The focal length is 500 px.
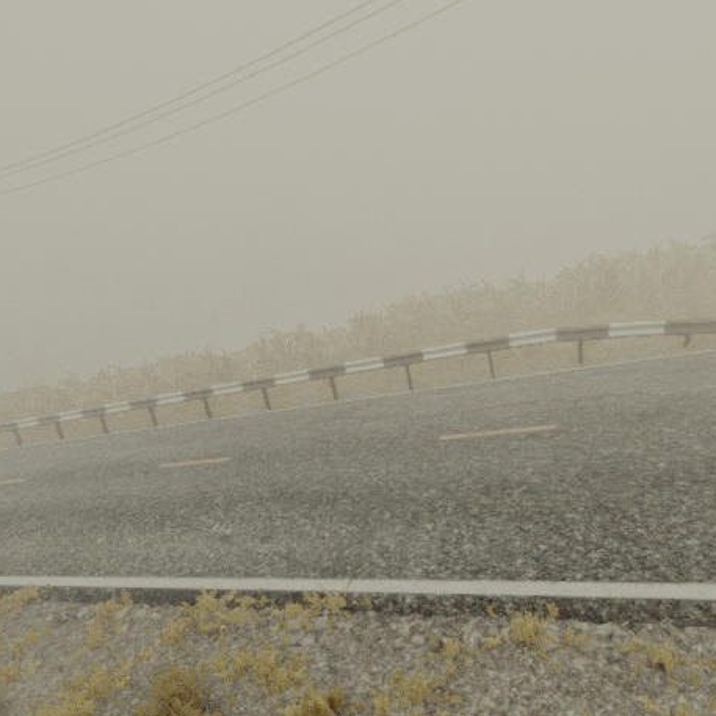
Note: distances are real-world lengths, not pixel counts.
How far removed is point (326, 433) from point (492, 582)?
18.3ft

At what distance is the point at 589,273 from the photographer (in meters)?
17.1

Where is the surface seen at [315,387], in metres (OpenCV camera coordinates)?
(-1.35, 0.96, 15.25)

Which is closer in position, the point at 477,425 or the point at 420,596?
the point at 420,596

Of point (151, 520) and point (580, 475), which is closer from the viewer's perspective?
point (580, 475)

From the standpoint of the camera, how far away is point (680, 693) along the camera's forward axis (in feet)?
11.4

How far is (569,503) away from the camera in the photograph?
566 centimetres

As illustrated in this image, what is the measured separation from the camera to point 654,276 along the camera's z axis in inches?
637

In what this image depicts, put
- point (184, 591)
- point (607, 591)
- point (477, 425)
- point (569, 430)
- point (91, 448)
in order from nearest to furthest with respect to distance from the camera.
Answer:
point (607, 591) → point (184, 591) → point (569, 430) → point (477, 425) → point (91, 448)

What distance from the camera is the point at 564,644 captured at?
395 cm

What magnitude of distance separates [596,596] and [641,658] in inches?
22.9

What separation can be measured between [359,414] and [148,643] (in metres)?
6.48

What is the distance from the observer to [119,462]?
11023 mm

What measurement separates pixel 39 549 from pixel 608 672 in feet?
25.8

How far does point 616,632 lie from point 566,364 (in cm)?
872

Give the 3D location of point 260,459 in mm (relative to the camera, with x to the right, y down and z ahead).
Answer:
(-1840, 1924, 9133)

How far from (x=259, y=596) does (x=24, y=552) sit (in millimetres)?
4798

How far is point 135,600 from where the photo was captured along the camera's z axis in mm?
5735

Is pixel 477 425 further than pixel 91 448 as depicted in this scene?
No

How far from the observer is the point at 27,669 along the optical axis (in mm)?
4944

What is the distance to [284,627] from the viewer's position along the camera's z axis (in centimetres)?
471

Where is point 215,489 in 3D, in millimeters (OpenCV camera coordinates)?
(-2429, 2242, 8181)

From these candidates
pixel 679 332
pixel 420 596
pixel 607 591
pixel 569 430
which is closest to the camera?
pixel 607 591
